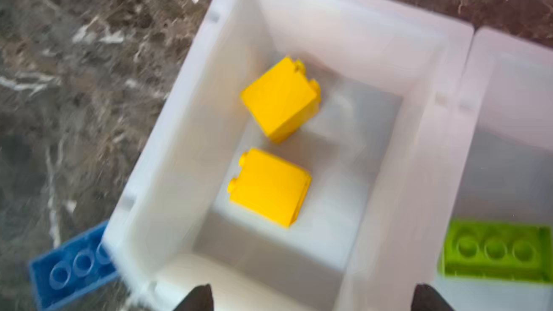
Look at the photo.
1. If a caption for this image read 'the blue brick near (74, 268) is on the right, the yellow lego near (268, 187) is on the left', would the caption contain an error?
yes
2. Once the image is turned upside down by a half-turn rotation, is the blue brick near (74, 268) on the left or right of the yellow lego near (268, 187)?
right
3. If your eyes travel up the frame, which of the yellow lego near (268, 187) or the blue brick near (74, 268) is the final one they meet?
the yellow lego
